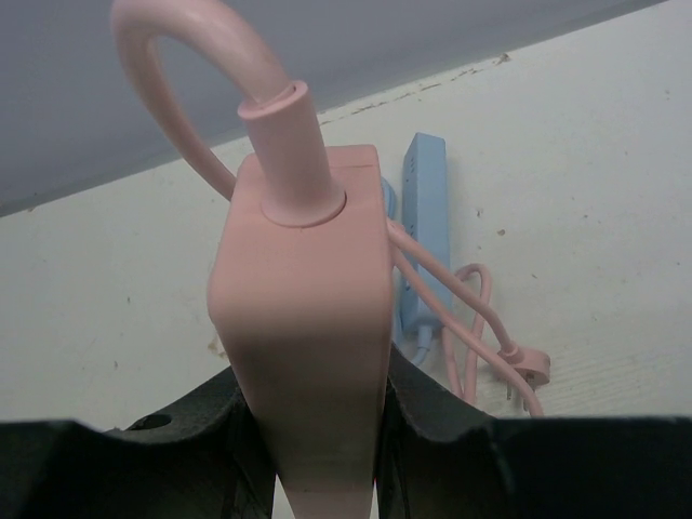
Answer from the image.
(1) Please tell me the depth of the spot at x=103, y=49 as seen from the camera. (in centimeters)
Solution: 38.9
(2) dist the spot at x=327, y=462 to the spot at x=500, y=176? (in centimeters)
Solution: 34.2
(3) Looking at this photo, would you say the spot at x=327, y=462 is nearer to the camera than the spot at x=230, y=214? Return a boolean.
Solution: false
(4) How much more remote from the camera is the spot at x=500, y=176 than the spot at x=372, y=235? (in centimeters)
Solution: 31.5
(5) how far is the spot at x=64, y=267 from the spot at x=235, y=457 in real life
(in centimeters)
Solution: 45.4
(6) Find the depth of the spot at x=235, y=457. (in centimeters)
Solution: 7.7
